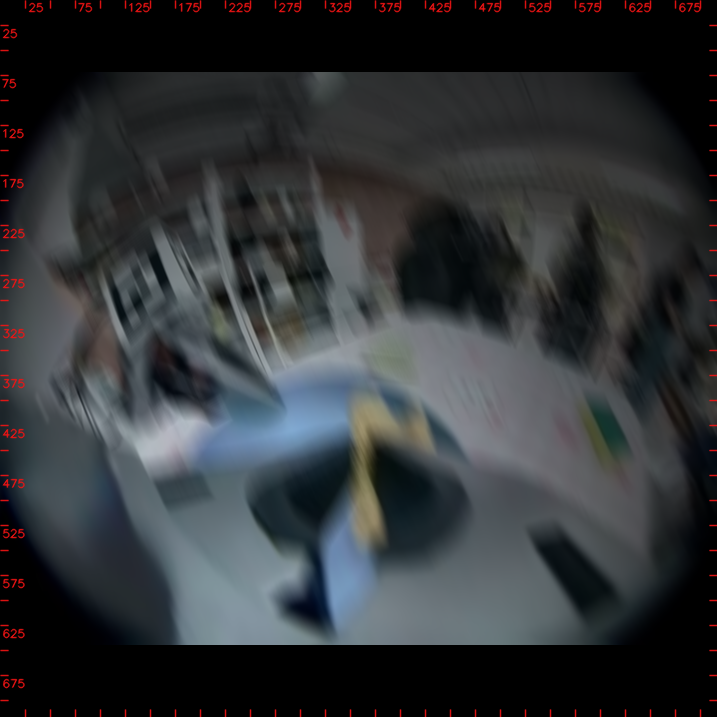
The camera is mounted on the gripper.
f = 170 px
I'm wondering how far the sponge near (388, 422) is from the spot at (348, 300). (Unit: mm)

2145

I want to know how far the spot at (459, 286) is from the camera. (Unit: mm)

778

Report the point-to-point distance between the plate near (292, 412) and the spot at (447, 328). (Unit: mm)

383

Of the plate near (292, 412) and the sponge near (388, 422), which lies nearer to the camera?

sponge

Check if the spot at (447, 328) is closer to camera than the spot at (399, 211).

yep

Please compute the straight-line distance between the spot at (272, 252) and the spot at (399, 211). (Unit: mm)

2570

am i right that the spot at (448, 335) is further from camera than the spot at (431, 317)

nope

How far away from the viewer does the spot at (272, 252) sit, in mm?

1674

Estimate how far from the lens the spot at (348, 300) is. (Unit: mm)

2114

